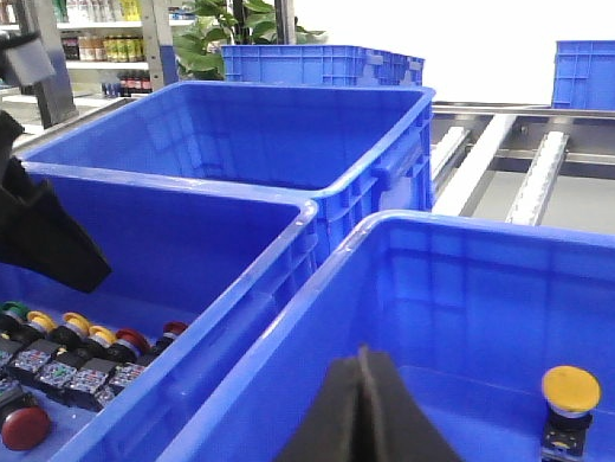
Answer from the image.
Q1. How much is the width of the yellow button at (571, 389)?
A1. ~37 millimetres.

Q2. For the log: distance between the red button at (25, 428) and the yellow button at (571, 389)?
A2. ~446 millimetres.

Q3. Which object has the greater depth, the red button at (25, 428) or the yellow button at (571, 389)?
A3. The red button.

